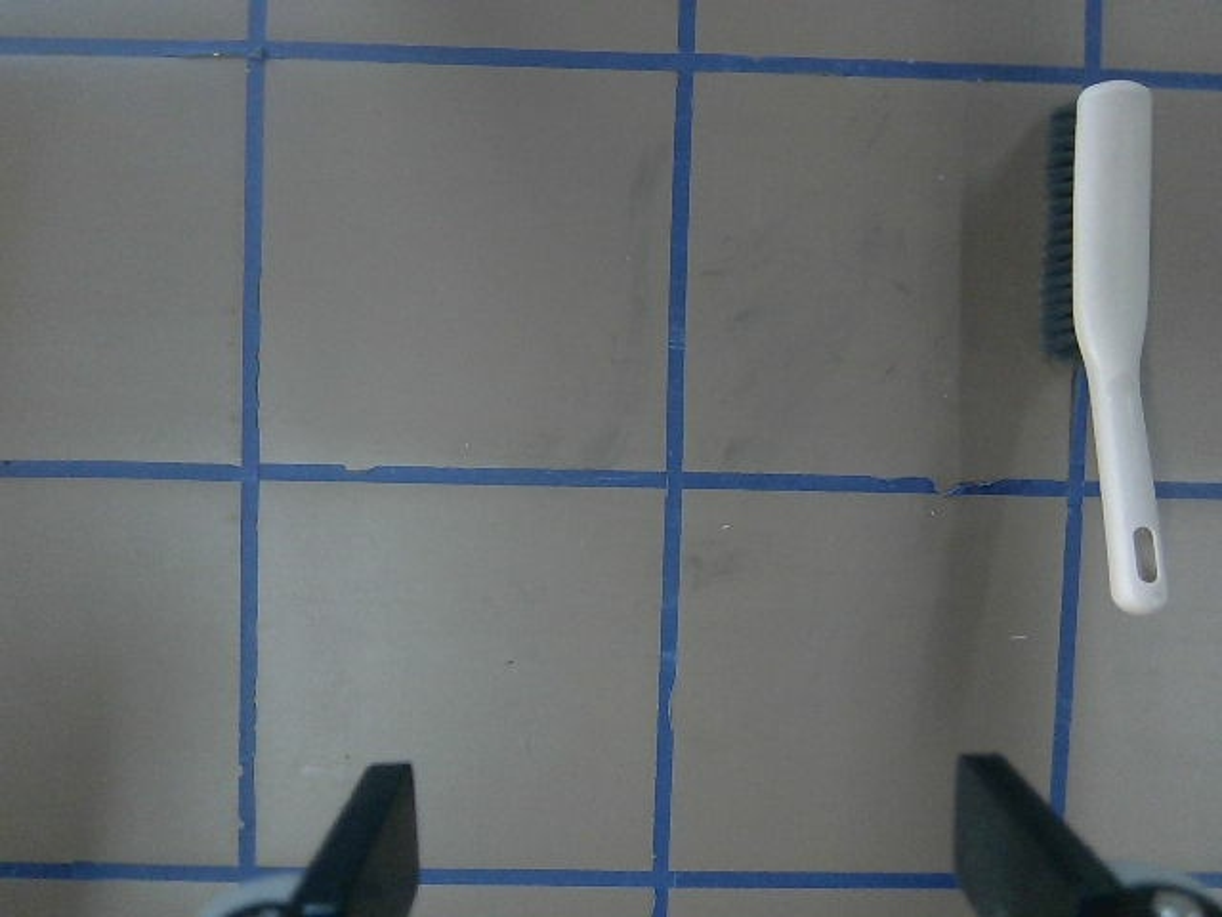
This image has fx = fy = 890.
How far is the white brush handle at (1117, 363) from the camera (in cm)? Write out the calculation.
Actual size: about 26.8 cm
Opposite edges: (1108, 83), (1125, 610)
Apparent size = sqrt((1125 - 1108)^2 + (610 - 83)^2) = 527 px
Distance from the camera = focal length * actual size / apparent size = 890 * 26.8 / 527 = 45.3 cm
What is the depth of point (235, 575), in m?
0.51
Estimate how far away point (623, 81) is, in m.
0.50
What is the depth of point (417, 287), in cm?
50.1
